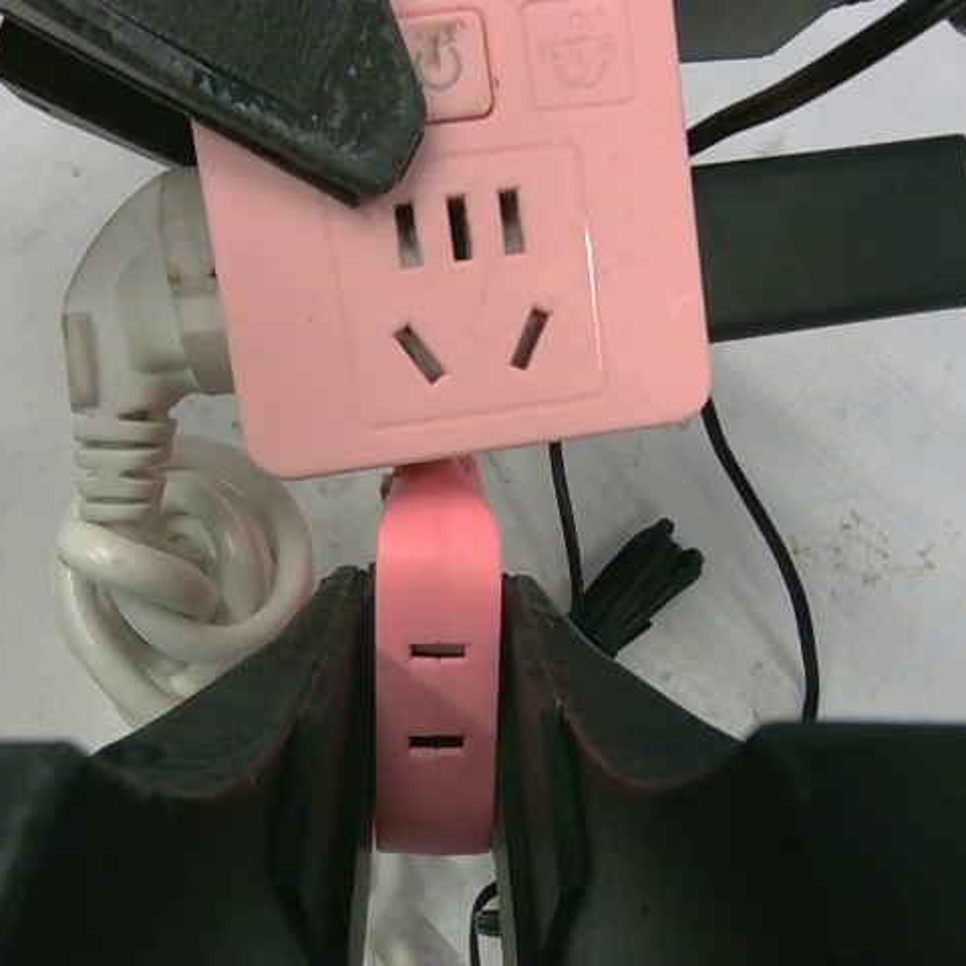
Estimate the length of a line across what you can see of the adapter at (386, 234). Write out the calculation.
True size ≈ 5.9 cm
Opposite edges: (216, 256), (691, 195)
Size in the image = √((691 - 216)² + (256 - 195)²) = 479 px
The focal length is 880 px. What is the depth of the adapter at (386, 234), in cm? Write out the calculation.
Distance from the camera = focal length · true size / size in the image = 880 · 5.9 / 479 = 10.8 cm
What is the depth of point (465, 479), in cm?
12.4
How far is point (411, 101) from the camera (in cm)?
9.7
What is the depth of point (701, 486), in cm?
25.4
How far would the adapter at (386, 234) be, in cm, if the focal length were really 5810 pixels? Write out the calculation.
Distance from the camera = focal length · true size / size in the image = 5810 · 5.9 / 479 = 71.6 cm
